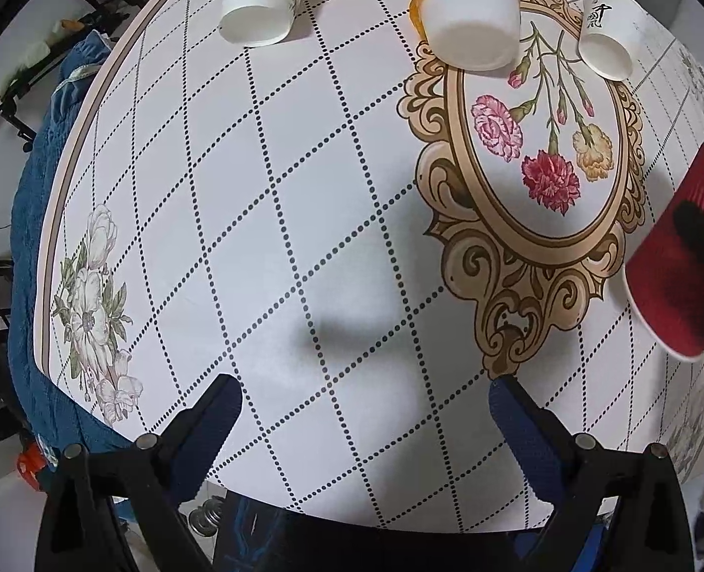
Operator: Estimate the camera's range to the spot at x=491, y=372. Use a full sentence.
Robot: The distance from the camera to the spot at x=491, y=372 is 18.8 cm.
Operator: Estimate the camera's range to the spot at x=261, y=271. Use a full sentence.
Robot: The distance from the camera to the spot at x=261, y=271 is 19.7 cm.
Operator: Estimate the camera's range to the spot at x=459, y=408. Use a full sentence.
Robot: The distance from the camera to the spot at x=459, y=408 is 19.0 cm.
Operator: Estimate the camera's range to the spot at x=577, y=109. Use a full sentence.
Robot: The distance from the camera to the spot at x=577, y=109 is 17.2 cm.
Operator: Estimate the camera's range to the spot at x=424, y=156. Use a full sentence.
Robot: The distance from the camera to the spot at x=424, y=156 is 18.6 cm.
Operator: Estimate the camera's range to the spot at x=400, y=526. Use a full sentence.
Robot: The distance from the camera to the spot at x=400, y=526 is 19.7 cm.
